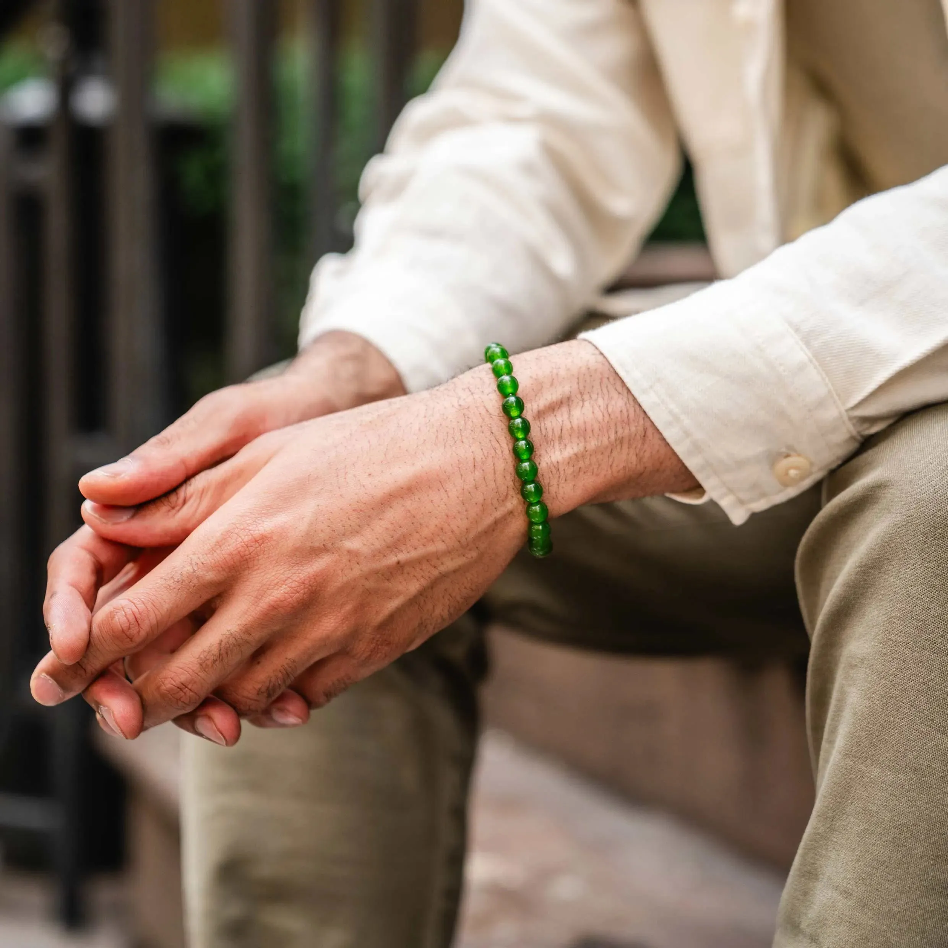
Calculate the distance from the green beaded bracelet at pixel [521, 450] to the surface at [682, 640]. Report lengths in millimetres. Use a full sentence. The Euclidean distance from the green beaded bracelet at pixel [521, 450] to the surface at [682, 640] measures 170 mm.
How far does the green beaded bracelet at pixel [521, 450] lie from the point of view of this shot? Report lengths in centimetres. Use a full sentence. The green beaded bracelet at pixel [521, 450] appears at a camera distance of 49.2 cm.
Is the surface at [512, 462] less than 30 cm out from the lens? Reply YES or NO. NO
